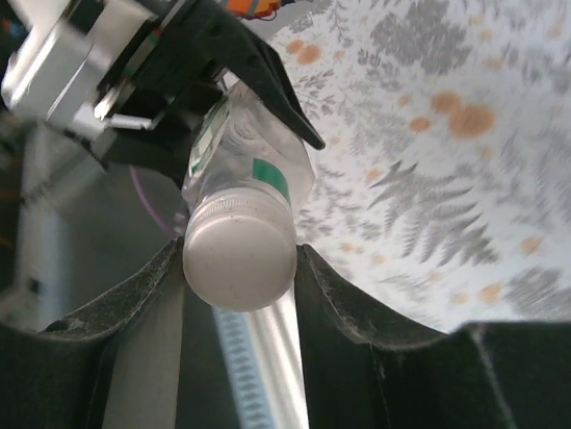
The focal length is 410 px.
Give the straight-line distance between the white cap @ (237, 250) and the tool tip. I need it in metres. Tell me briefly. The white cap @ (237, 250) sits 0.020 m from the gripper's fingertips.
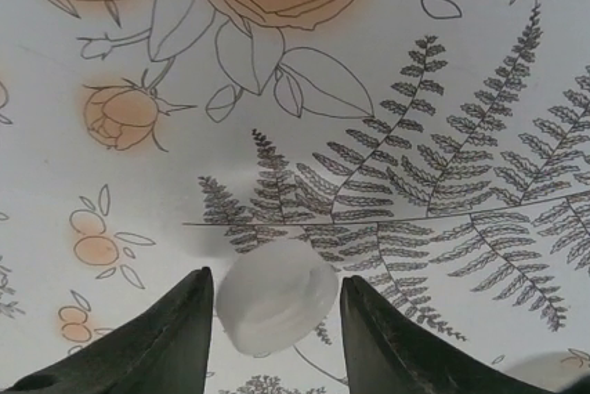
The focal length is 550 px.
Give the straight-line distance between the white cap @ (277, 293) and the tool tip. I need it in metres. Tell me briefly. The white cap @ (277, 293) sits 0.004 m from the gripper's fingertips.
